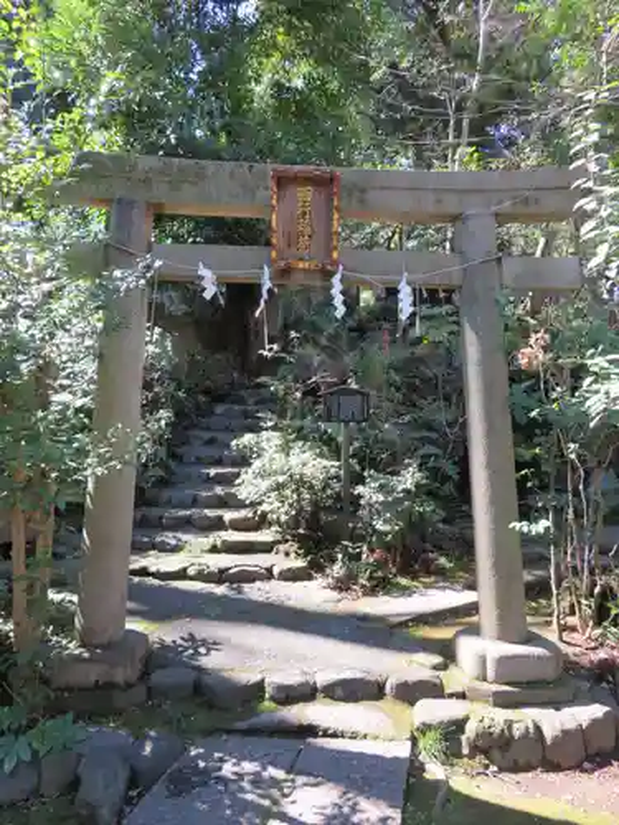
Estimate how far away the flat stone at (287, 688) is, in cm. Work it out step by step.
Endpoints: (264, 689), (316, 686)
Real size ≈ 32.5 cm
Size in the image = √((316 - 264)² + (689 - 686)²) = 52 px
Focal length ≈ 660 px
Depth = focal length · real size / size in the image = 660 · 32.5 / 52 = 412.5 cm
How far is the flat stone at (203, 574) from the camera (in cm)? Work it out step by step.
Endpoints: (186, 569), (220, 575)
Real size ≈ 34.4 cm
Size in the image = √((220 - 186)² + (575 - 569)²) = 35 px
Depth = focal length · real size / size in the image = 660 · 34.4 / 35 = 648.7 cm
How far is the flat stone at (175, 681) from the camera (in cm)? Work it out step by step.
Endpoints: (148, 683), (195, 682)
Real size ≈ 29.8 cm
Size in the image = √((195 - 148)² + (683 - 682)²) = 47 px
Depth = focal length · real size / size in the image = 660 · 29.8 / 47 = 418.5 cm
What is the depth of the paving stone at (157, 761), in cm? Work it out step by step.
Endpoints: (179, 736), (133, 784)
Real size ≈ 33.7 cm
Size in the image = √((179 - 133)² + (784 - 736)²) = 66 px
Depth = focal length · real size / size in the image = 660 · 33.7 / 66 = 337.0 cm
